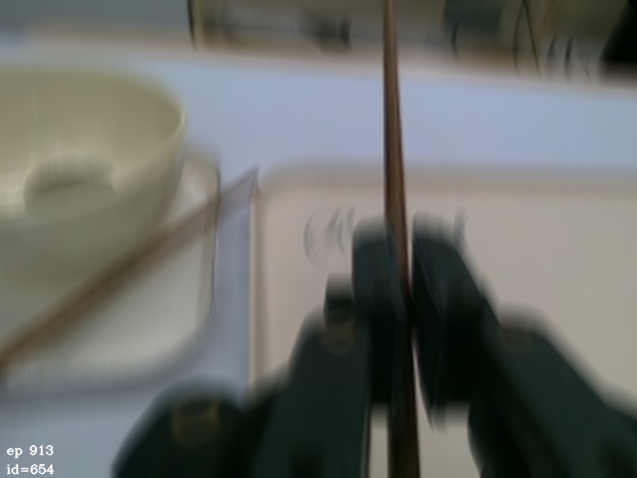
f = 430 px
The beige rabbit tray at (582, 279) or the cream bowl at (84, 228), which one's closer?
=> It looks like the cream bowl is nearer.
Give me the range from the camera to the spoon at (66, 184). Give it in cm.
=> About 22.6 centimeters from the camera.
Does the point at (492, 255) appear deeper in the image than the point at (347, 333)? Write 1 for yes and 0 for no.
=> 1
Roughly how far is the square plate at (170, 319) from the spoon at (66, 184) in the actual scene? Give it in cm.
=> It's about 9.1 centimeters.
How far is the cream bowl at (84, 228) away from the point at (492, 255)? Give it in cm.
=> Roughly 20.5 centimeters in a straight line.
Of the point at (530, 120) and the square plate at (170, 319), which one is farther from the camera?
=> That would be the point at (530, 120).
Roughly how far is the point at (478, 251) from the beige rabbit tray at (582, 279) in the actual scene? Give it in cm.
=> Approximately 6.3 centimeters.
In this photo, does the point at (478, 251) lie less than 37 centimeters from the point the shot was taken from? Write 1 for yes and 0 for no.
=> 1
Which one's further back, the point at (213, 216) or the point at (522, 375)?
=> My answer is the point at (213, 216).
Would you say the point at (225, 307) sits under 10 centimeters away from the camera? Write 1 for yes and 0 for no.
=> 0
